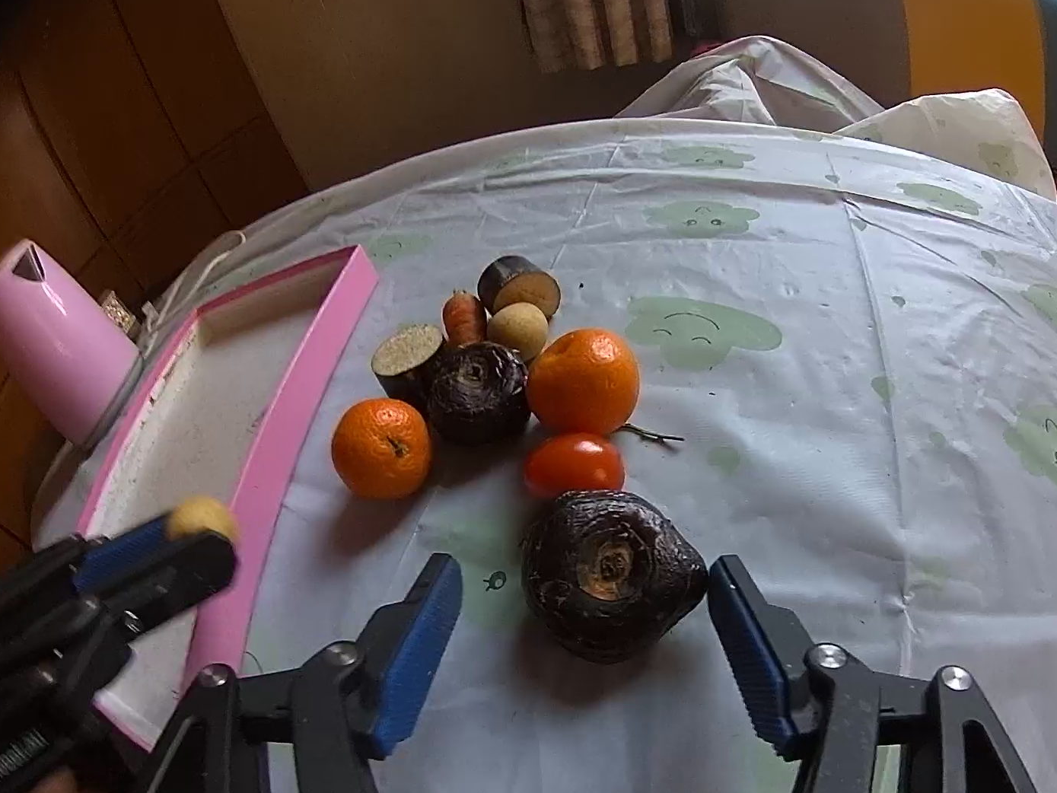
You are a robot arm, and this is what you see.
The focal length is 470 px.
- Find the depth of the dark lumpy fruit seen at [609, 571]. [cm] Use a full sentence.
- From the viewpoint of this photo, the dark lumpy fruit seen at [609, 571] is 11.8cm away.
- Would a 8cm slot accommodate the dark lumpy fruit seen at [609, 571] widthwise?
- yes
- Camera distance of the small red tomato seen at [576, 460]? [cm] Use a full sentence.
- The small red tomato seen at [576, 460] has a depth from the camera of 14.2cm.
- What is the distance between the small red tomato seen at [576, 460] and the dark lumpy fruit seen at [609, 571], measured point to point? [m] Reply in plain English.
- Straight-line distance, the small red tomato seen at [576, 460] to the dark lumpy fruit seen at [609, 571]: 0.037m.
